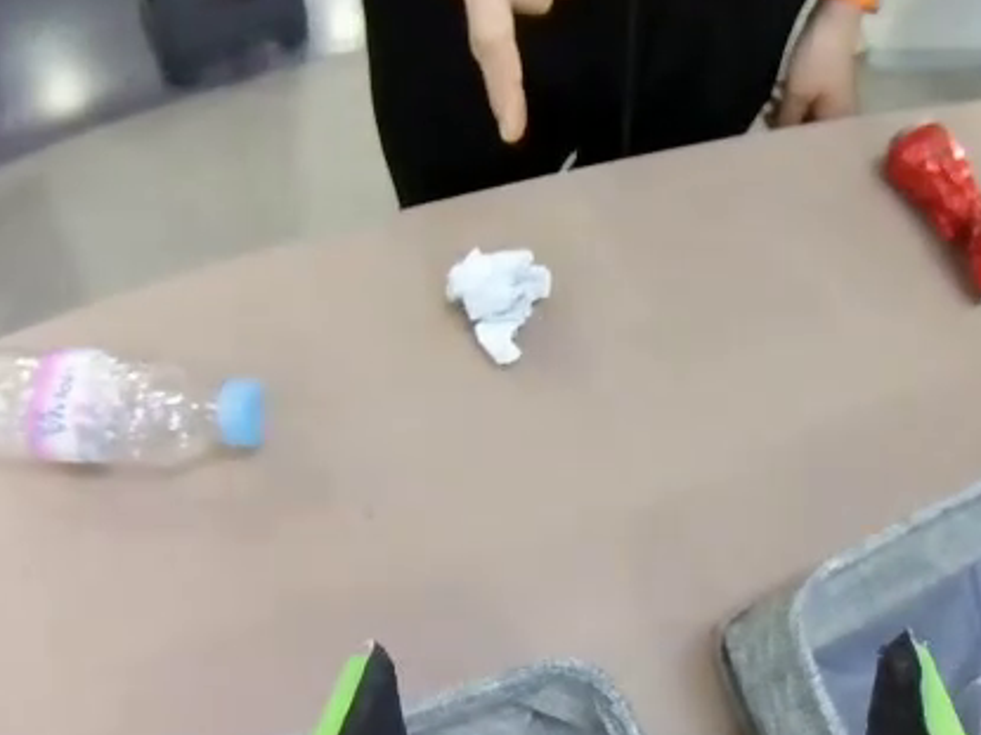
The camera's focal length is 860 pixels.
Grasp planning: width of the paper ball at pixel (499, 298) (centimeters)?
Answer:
4.9 cm
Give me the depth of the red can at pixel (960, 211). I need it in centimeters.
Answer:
51.4 cm
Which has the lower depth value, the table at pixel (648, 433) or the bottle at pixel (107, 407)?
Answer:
the bottle
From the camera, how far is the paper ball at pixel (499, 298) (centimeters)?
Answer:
43.7 cm
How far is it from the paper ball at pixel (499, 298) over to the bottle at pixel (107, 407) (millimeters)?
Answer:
205 mm
